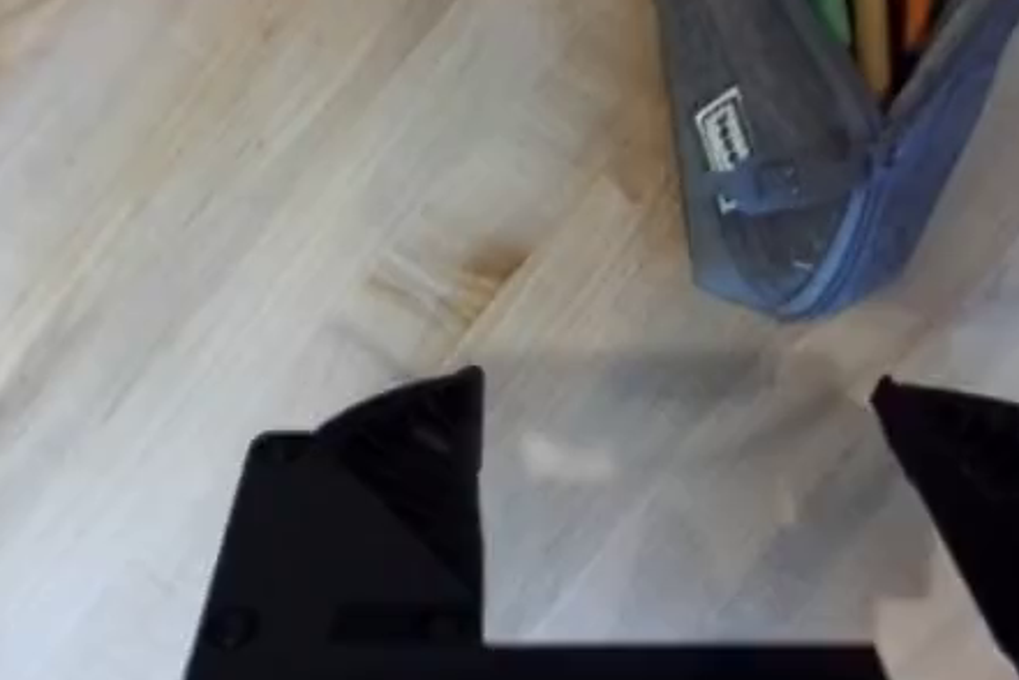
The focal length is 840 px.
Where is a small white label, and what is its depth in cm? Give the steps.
Pixel: (717, 119)
Edge pixels: (716, 98), (729, 168)
Apparent size = sqrt((729 - 716)^2 + (168 - 98)^2) = 71 px
Real size ≈ 2.4 cm
Depth = focal length * real size / apparent size = 840 * 2.4 / 71 = 28.4 cm
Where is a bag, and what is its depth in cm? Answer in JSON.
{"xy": [814, 163], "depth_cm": 25.2}
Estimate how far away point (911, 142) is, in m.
0.248
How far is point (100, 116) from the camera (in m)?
0.361
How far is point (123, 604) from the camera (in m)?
0.332
